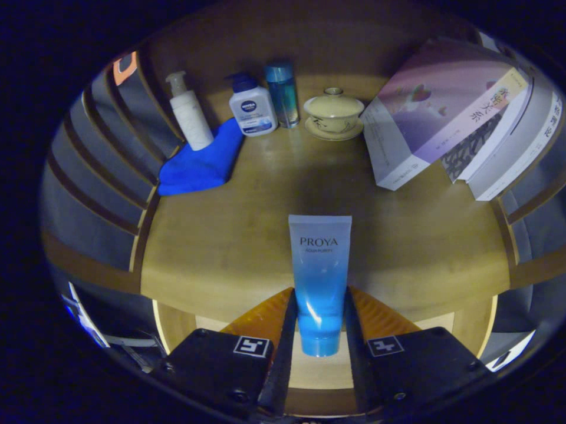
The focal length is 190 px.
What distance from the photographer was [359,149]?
0.778 ft

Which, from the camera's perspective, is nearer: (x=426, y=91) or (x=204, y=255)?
(x=426, y=91)

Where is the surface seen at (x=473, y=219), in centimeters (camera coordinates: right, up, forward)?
(23.4, -1.0, 14.6)

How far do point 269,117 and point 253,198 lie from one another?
0.146 meters

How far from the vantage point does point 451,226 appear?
6.03 inches

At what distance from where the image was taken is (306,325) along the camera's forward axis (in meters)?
0.113

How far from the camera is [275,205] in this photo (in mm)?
221

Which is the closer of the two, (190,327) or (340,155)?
(190,327)

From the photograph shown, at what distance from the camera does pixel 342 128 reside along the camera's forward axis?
0.729ft

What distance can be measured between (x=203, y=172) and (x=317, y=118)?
177 mm

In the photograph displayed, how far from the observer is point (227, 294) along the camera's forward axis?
182 mm

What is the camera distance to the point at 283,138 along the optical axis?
28.0 cm

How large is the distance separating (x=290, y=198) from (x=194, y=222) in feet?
0.449

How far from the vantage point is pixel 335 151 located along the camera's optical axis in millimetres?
244

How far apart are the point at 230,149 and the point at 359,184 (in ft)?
0.651

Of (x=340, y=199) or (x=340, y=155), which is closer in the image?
(x=340, y=199)

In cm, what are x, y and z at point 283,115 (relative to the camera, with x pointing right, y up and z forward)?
(-0.7, 17.6, 26.5)
